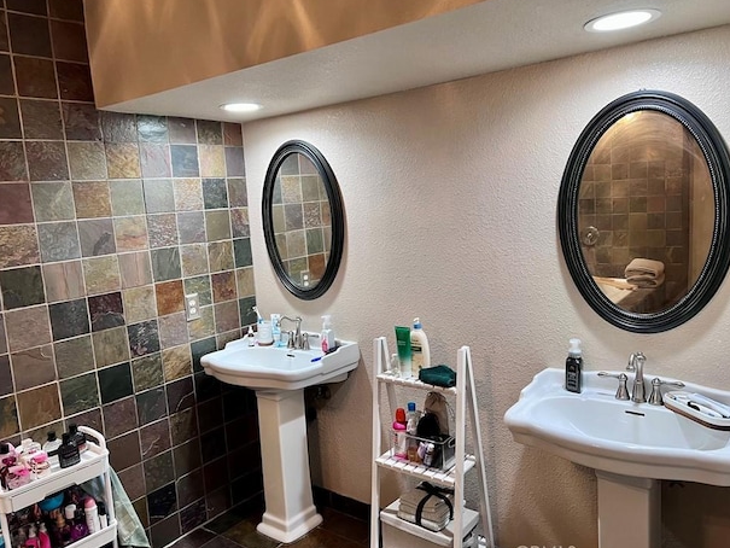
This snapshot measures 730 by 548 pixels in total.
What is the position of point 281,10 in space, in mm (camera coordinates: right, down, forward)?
(-243, -768, 1566)

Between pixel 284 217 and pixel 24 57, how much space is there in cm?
124

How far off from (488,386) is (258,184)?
1523 millimetres

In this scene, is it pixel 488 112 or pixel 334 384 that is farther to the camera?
pixel 334 384

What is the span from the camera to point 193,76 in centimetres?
183

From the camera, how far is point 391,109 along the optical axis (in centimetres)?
227

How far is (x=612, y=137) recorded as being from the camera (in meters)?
1.79

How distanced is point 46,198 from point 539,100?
1871mm

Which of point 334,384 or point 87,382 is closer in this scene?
point 87,382

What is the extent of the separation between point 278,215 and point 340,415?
105 centimetres

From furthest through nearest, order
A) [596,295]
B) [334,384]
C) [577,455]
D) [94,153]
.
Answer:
[334,384], [94,153], [596,295], [577,455]

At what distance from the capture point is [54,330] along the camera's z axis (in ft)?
6.83

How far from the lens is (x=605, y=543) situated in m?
1.71

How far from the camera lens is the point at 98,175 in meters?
2.21

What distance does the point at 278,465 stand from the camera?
99.1 inches

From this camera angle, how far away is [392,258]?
236 centimetres

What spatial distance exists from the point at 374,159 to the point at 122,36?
3.57 ft

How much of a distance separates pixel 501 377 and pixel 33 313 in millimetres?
1807

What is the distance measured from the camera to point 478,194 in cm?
209

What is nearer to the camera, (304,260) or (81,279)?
(81,279)

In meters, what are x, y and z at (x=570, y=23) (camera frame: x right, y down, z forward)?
(0.55, -0.68, 1.46)

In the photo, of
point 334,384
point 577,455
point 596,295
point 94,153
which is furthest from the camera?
point 334,384

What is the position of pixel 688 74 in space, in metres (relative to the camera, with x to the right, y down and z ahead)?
(0.98, -0.61, 1.65)
